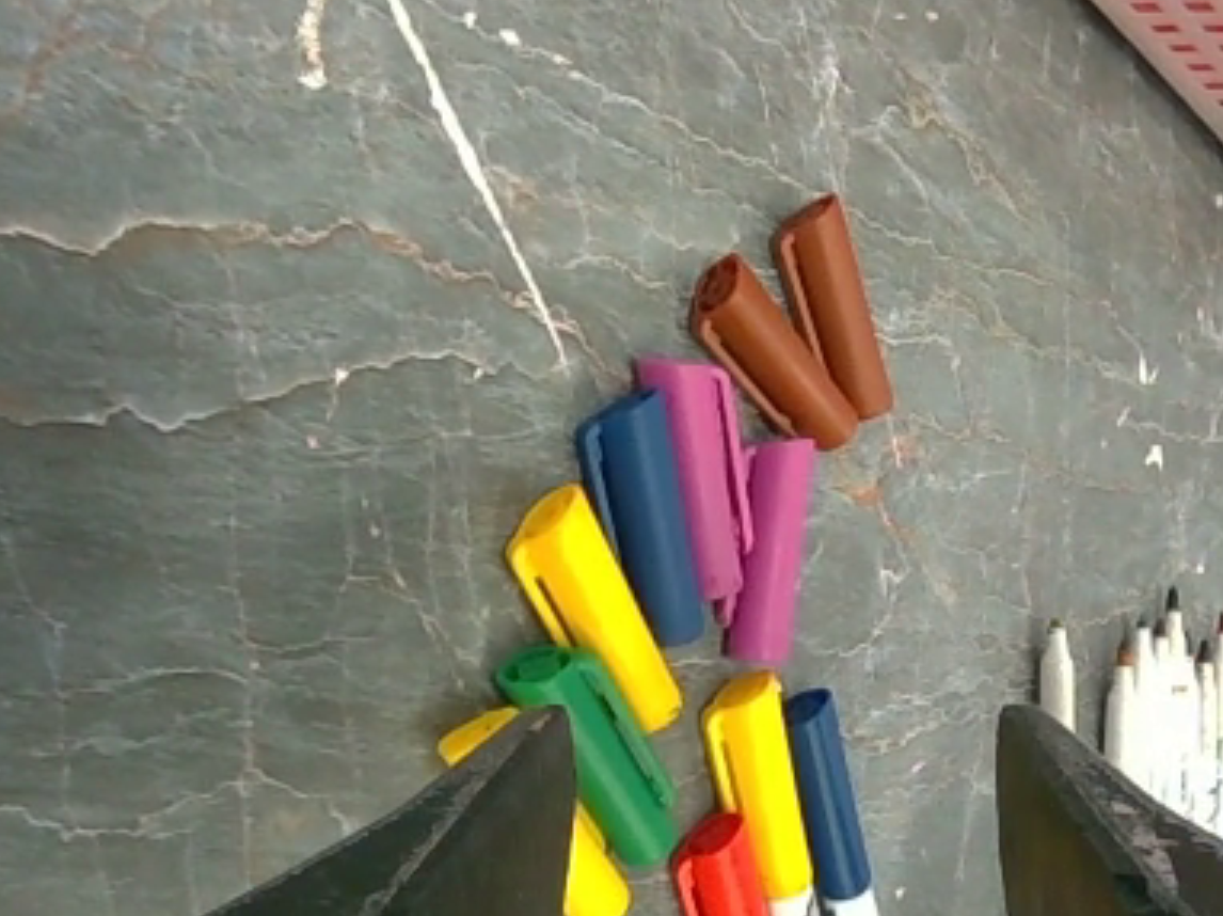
What's the z-distance of the yellow pen cap seen at (565,562) from the camera, in cm? Number only. 18.7
In the real world, how wide is the yellow pen cap seen at (565,562), in cm? Number only. 1.4
Find the distance between the blue cap seen at (814,712) and the yellow pen cap seen at (565,562). I need it in cm. Number only. 6.5
longest dimension the yellow pen cap seen at (565,562)
I need it in cm. Number only. 4.1
